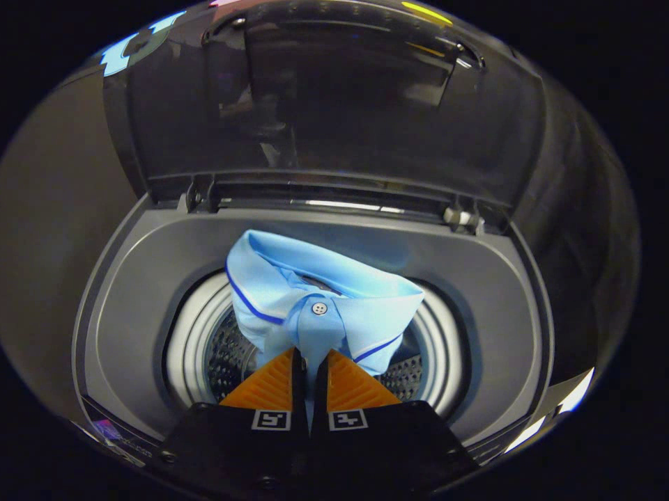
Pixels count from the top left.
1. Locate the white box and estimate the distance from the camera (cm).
no white box visible
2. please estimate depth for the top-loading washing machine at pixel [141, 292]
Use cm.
14.0
